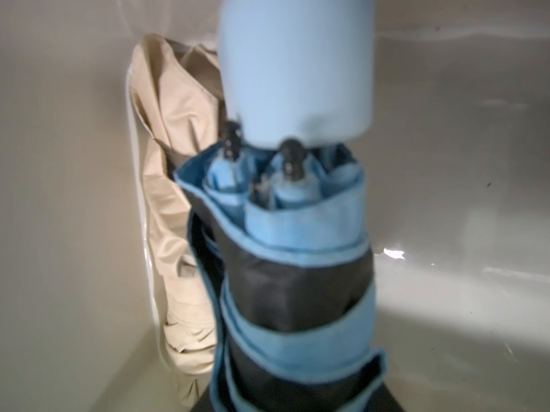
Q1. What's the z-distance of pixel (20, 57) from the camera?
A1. Depth: 84 mm.

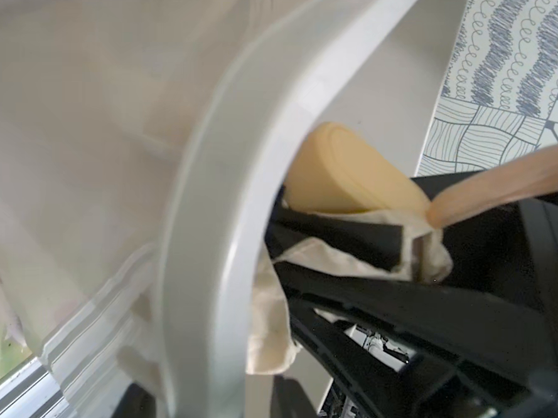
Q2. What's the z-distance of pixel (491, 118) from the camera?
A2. Depth: 653 mm.

